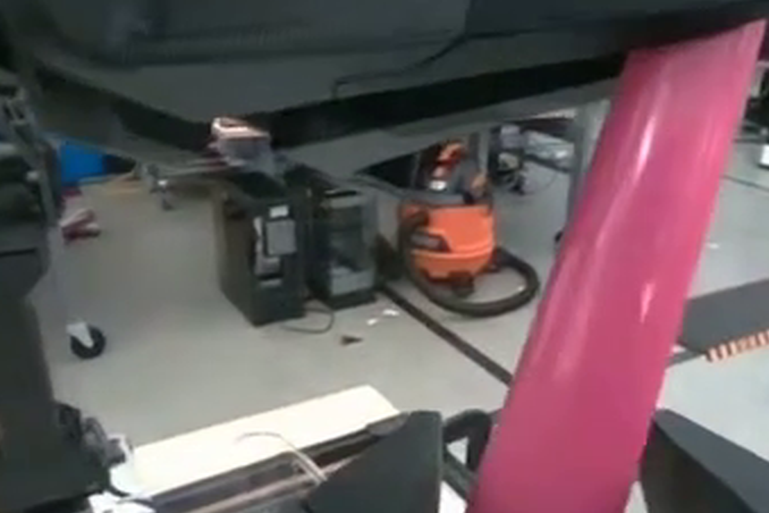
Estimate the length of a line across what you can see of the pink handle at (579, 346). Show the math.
Real size ≈ 1.6 cm
Endpoints: (534, 331), (663, 375)
Size in the image = √((663 − 534)² + (375 − 331)²) = 136 px
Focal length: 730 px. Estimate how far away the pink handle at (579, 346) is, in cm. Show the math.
Distance = focal length × real size ÷ size in the image = 730 × 1.6 ÷ 136 = 8.6 cm
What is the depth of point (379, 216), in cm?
336.6
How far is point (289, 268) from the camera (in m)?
3.041
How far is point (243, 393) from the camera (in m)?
2.536
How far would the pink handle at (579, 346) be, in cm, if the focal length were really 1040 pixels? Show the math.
Distance = focal length × real size ÷ size in the image = 1040 × 1.6 ÷ 136 = 12.2 cm
